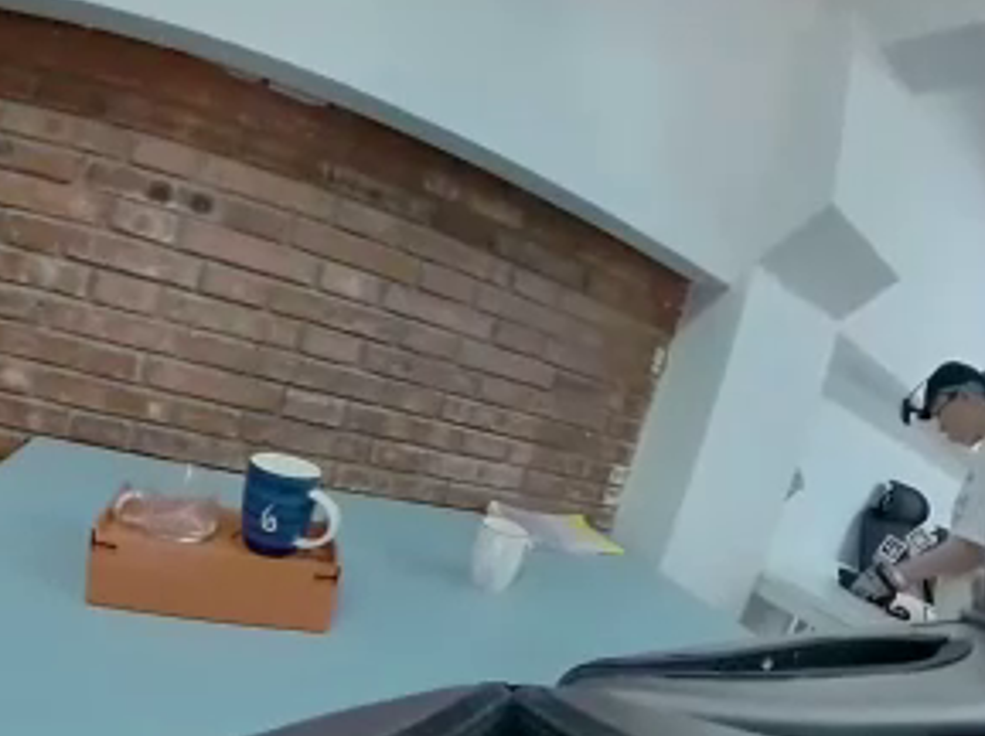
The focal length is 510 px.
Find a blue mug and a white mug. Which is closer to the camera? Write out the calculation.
Blue mug: pixel (277, 485), depth ~ 46.6 cm
White mug: pixel (499, 546), depth ~ 71.0 cm
Compare the depths: 46.6 < 71.0
Closer: blue mug
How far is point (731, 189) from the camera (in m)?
1.024
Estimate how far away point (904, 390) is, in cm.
157.6
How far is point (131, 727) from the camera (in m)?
0.298
